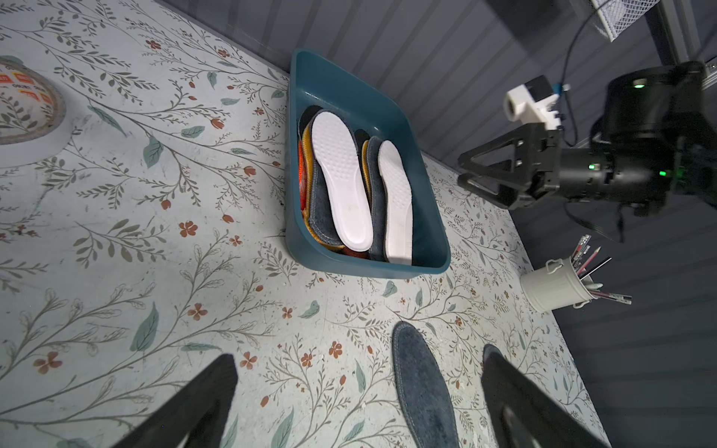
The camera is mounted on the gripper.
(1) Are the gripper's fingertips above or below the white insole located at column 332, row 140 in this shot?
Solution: Below
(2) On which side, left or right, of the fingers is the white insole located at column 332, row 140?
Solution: Left
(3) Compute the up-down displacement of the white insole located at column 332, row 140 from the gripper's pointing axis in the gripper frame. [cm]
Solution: 2.4cm up
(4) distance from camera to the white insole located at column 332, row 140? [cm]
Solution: Approx. 36.5cm
